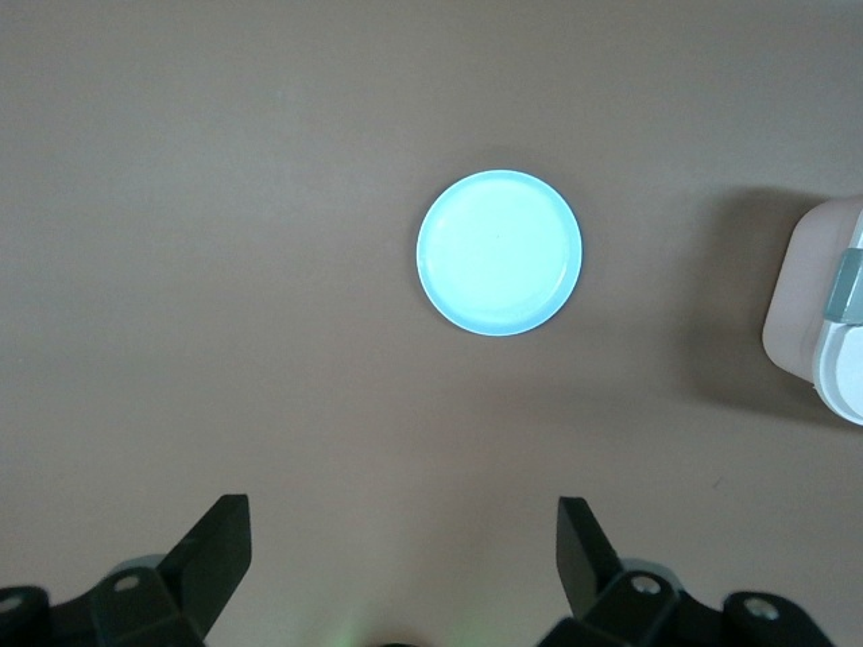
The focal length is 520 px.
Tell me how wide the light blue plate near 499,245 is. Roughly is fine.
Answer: It's about 19 cm across.
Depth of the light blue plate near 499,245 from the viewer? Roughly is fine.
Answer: Around 60 cm.
